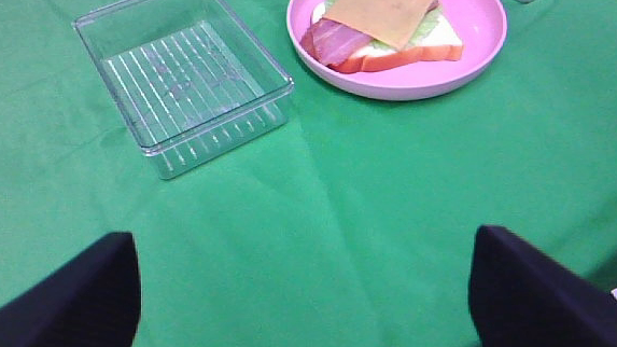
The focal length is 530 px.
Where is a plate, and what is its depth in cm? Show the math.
Location: (473, 9)
Opposite edges: (288, 25), (506, 25)
Apparent size = 506 − 288 = 218 px
True size ≈ 20.8 cm
Distance = focal length × true size ÷ apparent size = 530 × 20.8 ÷ 218 = 50.6 cm
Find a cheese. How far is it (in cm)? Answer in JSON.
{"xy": [382, 9], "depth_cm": 52.4}
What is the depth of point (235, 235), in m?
0.402
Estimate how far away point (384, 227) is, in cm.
40.2
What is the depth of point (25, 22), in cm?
57.9
